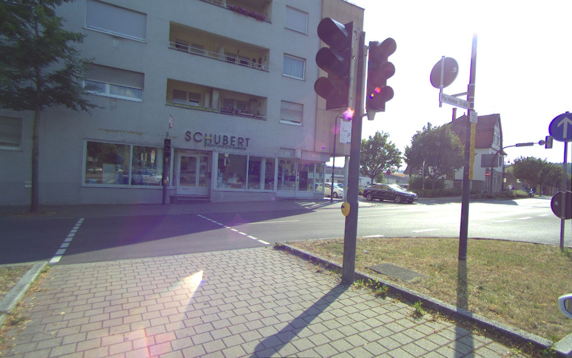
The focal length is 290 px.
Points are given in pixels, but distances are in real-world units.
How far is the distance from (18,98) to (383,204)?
60.2 feet

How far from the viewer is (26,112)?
1233 centimetres

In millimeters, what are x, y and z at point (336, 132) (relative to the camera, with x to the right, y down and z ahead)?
(3201, -3099, 19614)

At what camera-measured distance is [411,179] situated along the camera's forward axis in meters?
38.9

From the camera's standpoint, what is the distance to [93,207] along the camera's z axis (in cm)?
1225

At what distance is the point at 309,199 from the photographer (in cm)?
1883

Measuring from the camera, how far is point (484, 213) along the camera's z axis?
14968 millimetres

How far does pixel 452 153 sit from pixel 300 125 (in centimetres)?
2474

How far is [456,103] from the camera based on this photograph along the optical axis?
534 centimetres

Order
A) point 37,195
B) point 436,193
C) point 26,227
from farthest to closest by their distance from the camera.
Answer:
point 436,193 → point 37,195 → point 26,227

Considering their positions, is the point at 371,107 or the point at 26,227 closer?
the point at 371,107

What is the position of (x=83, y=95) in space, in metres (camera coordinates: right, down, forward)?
(-9.22, -3.71, 13.23)

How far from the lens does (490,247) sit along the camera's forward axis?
6.34 meters

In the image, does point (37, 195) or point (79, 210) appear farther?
point (37, 195)

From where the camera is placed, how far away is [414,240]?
6.86 m

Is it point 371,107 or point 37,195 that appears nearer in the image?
point 371,107

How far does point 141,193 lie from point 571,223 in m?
18.7

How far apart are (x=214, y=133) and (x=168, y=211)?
523 centimetres

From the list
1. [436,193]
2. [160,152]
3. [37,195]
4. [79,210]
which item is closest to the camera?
[79,210]

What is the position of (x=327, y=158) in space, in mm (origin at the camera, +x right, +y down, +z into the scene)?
(2656, -1472, 19722)

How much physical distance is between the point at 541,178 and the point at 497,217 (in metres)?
66.6

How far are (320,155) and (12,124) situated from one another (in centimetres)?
1542

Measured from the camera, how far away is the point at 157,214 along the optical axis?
1120 cm
